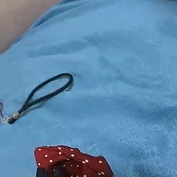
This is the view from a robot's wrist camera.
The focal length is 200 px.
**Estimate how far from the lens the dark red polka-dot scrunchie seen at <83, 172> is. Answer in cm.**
Around 11.7 centimetres.

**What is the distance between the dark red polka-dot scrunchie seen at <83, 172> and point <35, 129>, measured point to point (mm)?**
Around 140 millimetres.

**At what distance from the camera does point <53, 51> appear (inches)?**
Around 13.9 inches.

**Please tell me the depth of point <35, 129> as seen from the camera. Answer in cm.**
Around 24.1 centimetres.

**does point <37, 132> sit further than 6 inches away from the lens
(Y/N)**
Y.

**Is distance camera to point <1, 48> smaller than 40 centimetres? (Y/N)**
N.

